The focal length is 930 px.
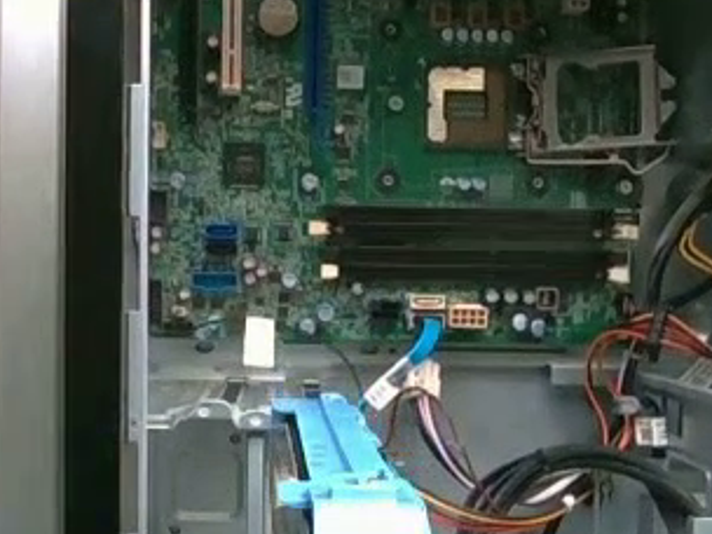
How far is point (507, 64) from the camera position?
470mm

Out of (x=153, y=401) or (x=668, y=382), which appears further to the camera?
(x=668, y=382)

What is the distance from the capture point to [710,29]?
16.52 inches

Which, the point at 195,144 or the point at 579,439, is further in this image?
the point at 579,439

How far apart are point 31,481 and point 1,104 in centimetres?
19.6

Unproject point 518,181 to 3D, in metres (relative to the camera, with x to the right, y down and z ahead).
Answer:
(0.080, -0.042, 0.472)

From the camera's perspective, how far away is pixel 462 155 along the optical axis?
0.47 metres

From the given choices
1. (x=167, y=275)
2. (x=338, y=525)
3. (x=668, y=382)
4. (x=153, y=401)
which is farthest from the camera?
(x=167, y=275)

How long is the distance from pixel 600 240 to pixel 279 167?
0.16m

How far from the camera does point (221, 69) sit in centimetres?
44.2

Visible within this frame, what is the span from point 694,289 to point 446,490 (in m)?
0.16

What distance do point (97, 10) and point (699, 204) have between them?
303 mm

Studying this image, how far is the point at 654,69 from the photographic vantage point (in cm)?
45.2

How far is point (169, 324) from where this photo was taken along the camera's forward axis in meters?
0.46

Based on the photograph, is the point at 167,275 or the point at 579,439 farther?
the point at 579,439

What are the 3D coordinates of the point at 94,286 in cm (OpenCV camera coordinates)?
(-8.6, 0.7, 30.0)

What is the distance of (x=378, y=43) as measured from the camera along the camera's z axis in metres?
0.47

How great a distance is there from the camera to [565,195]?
47.4 centimetres

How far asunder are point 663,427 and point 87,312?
27.4cm

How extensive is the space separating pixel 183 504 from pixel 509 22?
0.29 meters

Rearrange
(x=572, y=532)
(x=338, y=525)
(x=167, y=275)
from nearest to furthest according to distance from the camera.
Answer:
1. (x=338, y=525)
2. (x=167, y=275)
3. (x=572, y=532)

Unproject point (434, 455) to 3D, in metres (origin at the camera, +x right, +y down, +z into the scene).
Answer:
(0.039, 0.096, 0.472)

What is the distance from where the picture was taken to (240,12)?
1.468 ft
